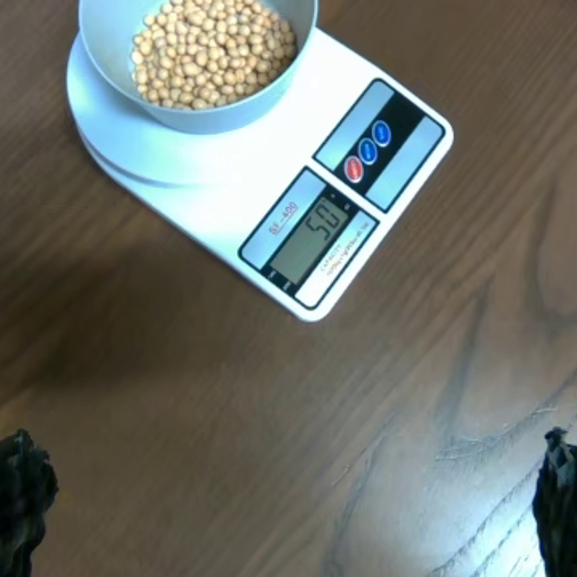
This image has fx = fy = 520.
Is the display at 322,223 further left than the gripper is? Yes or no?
No

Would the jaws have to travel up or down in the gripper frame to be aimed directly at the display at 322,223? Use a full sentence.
In the gripper frame, the vertical direction toward the display at 322,223 is down.

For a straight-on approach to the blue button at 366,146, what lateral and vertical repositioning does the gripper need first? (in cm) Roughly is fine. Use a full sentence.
The lateral and vertical move bringing the gripper in line with the blue button at 366,146 is 4 cm right and 1 cm up.

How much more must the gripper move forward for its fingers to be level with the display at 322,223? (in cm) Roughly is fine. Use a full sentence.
The display at 322,223 lies ahead of the gripper tips, along the gripper axis, by 22 cm.

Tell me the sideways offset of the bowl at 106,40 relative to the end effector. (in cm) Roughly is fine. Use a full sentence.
Measured left/right from the fingertips, the bowl at 106,40 sits 10 cm left.

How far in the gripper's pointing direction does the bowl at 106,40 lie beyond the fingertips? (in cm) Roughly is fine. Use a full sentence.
The forward distance from the fingertips along the gripper's pointing direction to the bowl at 106,40 is 23 cm.

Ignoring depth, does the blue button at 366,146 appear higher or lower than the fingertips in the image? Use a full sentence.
The blue button at 366,146 is higher in the image.

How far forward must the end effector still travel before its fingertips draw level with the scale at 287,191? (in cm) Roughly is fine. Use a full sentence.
The forward distance from the fingertips along the gripper's pointing direction to the scale at 287,191 is 23 cm.

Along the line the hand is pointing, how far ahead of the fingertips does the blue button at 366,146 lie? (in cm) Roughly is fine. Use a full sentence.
The approach depth from the fingertips to the blue button at 366,146 is about 25 cm.

